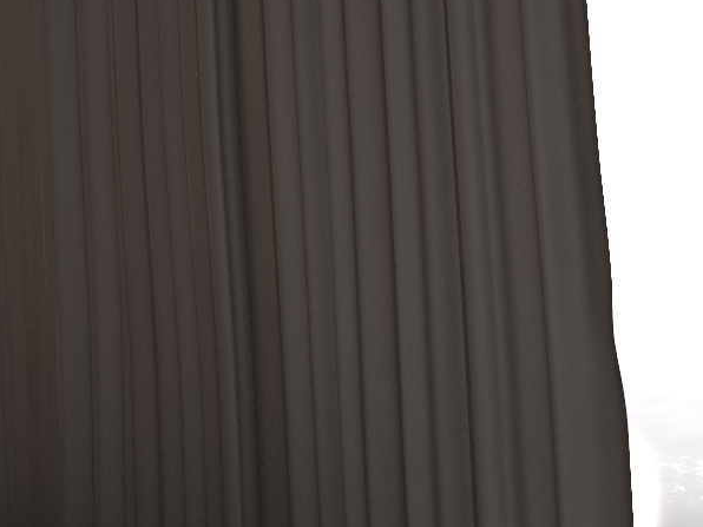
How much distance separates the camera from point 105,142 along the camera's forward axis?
181 cm

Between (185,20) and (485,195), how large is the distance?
651mm

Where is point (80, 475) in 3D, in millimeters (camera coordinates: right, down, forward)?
(-474, 371, 1903)

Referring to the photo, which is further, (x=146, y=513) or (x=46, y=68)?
(x=46, y=68)

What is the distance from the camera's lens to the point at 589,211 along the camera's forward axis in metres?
1.07

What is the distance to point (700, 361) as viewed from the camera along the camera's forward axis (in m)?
5.61

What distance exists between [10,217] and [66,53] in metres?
0.36

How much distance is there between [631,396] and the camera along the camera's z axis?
4.67 meters

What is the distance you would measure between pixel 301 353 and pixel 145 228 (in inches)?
16.8

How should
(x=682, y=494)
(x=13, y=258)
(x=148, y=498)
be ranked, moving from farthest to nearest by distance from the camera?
(x=682, y=494) > (x=13, y=258) > (x=148, y=498)

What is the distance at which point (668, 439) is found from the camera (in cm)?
377

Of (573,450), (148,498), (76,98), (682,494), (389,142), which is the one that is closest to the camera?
(573,450)

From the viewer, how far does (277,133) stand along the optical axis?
143cm

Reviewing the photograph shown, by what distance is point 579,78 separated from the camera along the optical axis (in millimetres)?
1057

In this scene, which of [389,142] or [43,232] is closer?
[389,142]

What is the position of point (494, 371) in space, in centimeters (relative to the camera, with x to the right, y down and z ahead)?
(16, 12, 118)

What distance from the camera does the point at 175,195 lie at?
165 cm

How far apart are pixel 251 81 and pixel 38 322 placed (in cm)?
77

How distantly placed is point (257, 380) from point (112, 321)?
403mm

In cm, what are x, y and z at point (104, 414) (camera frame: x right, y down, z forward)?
(-42, 25, 182)

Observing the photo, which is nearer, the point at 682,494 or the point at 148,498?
the point at 148,498

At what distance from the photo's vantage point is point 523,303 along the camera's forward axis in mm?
1153

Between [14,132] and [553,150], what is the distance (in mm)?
1282
